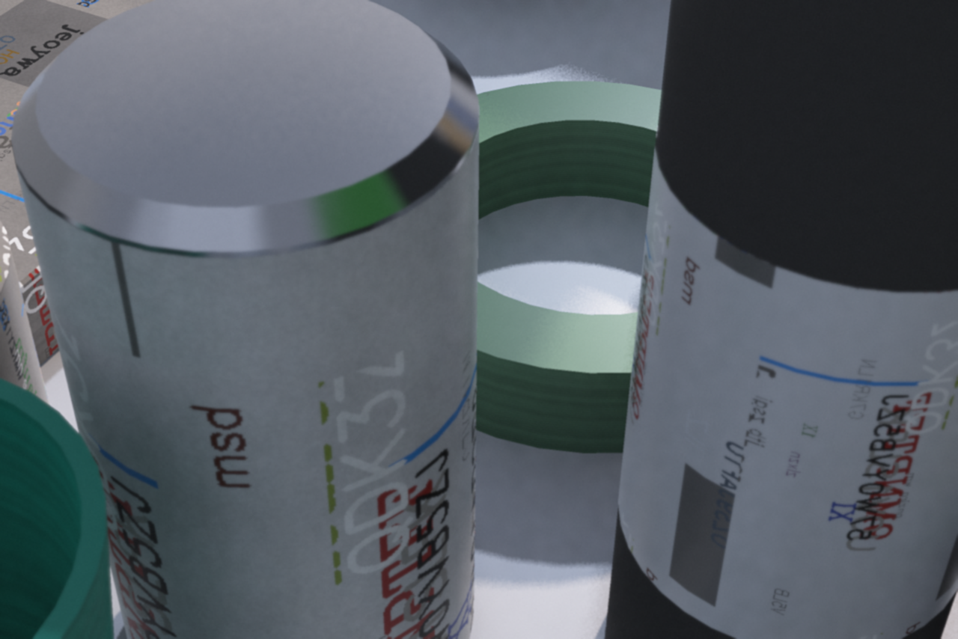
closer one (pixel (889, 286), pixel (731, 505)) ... Pixel (889, 286)
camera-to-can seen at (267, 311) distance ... 19.7 cm
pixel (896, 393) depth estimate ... 20.1 cm
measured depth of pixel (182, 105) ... 20.8 cm
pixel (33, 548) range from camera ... 21.8 cm
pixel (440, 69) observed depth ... 21.5 cm
